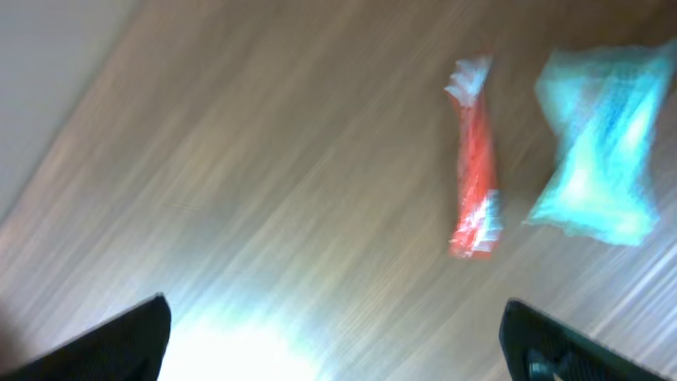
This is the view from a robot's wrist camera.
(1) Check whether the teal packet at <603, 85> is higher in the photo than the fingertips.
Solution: Yes.
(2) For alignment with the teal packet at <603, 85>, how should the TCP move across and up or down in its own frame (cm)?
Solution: In gripper coordinates, pointing the fingers straight at the teal packet at <603, 85> calls for a shift of 18.8 cm right and 3.9 cm up.
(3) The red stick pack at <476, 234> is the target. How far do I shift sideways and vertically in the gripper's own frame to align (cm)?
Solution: Move the gripper 11.1 cm right and 7.3 cm down.
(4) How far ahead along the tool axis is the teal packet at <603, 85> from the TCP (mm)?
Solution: Still 178 mm.
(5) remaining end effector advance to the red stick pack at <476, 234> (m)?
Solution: 0.160 m forward.
